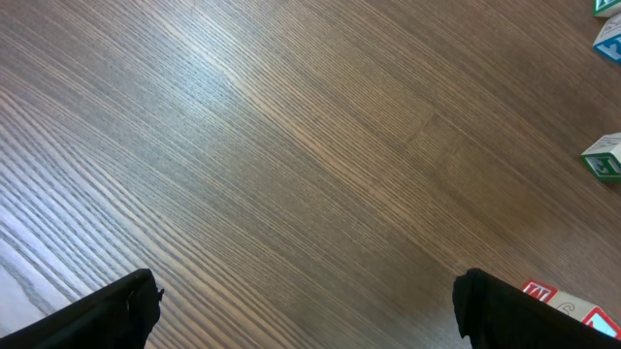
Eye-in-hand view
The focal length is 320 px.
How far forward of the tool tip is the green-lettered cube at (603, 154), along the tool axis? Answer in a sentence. Along the tool axis, the green-lettered cube at (603, 154) sits beyond the tool tip by 18.1 centimeters.
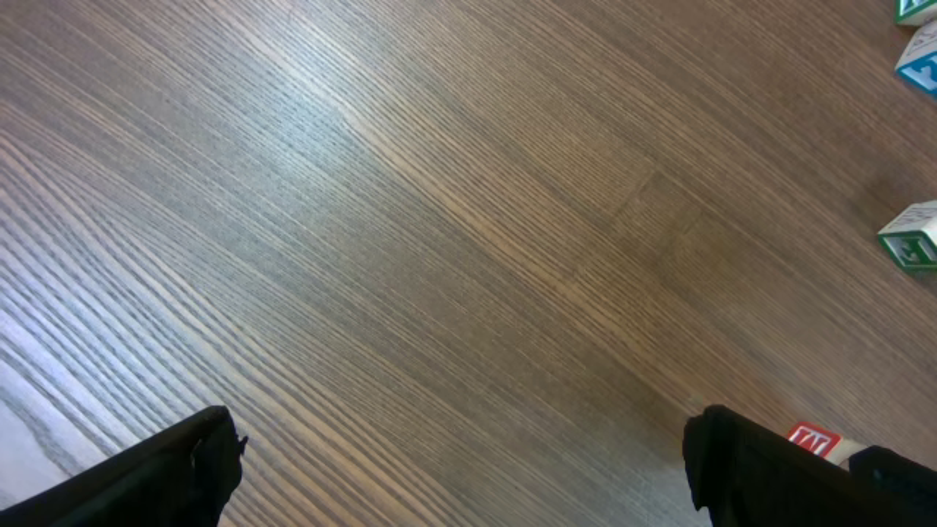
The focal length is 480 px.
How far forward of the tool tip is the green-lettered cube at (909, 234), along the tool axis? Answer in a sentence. Along the tool axis, the green-lettered cube at (909, 234) sits beyond the tool tip by 18.1 centimeters.
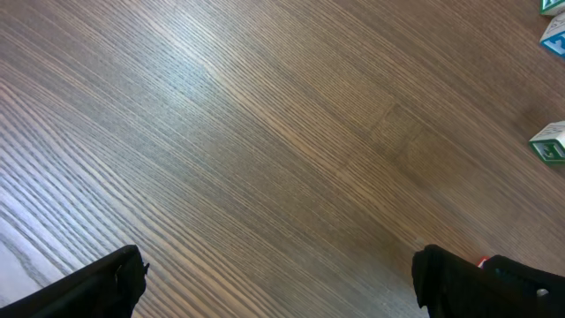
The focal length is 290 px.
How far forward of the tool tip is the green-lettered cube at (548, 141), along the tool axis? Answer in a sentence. Along the tool axis, the green-lettered cube at (548, 141) sits beyond the tool tip by 18.1 centimeters.
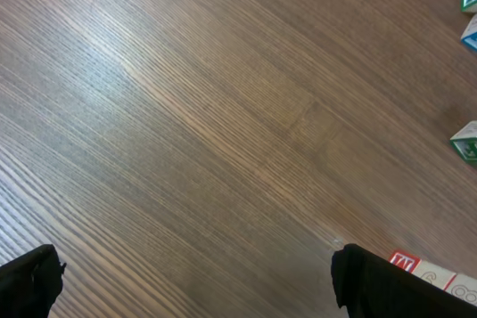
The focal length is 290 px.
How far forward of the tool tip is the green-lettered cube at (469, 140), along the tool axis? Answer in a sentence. Along the tool axis, the green-lettered cube at (469, 140) sits beyond the tool tip by 18.0 centimeters.
